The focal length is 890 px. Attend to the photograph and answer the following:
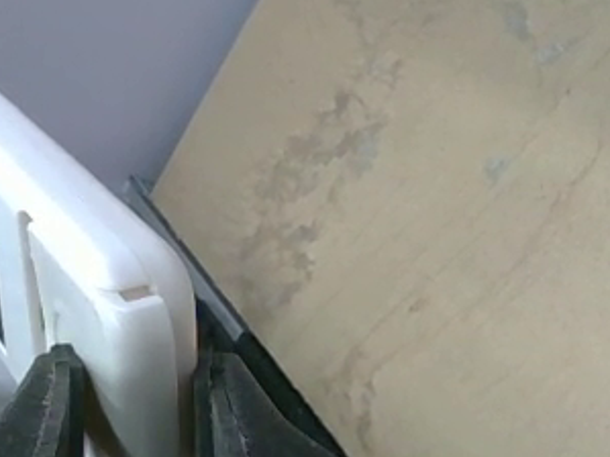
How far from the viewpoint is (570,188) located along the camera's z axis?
1.539 feet

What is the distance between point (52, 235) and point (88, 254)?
0.037 ft

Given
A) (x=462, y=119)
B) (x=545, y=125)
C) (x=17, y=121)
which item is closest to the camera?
(x=17, y=121)

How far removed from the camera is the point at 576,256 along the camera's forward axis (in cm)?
45.4

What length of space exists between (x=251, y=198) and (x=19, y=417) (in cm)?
57.7

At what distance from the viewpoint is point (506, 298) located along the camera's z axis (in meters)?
0.48

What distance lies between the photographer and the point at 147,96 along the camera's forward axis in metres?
0.79

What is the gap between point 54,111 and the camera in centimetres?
74.9

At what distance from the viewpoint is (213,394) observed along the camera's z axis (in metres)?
0.11

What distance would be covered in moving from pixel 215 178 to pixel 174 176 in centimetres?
6.6

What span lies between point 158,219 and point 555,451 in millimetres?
430

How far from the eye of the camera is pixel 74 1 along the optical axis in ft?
2.35

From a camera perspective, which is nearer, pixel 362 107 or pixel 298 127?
pixel 362 107

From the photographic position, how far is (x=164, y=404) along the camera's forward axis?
0.448 feet

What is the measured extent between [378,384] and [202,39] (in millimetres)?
390

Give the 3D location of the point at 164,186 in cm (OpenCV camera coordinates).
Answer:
(-12.7, -3.7, 78.2)

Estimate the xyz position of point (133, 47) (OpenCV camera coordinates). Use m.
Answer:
(-0.151, -0.158, 0.757)

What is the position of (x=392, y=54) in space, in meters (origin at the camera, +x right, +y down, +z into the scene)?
(0.056, -0.117, 0.606)

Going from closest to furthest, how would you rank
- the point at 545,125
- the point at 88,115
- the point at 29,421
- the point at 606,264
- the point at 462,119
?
the point at 29,421 < the point at 606,264 < the point at 545,125 < the point at 462,119 < the point at 88,115

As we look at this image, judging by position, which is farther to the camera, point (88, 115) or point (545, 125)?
point (88, 115)

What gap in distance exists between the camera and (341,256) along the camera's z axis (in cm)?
58.1

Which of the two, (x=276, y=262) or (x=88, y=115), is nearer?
(x=276, y=262)

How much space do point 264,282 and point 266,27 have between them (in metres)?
0.23
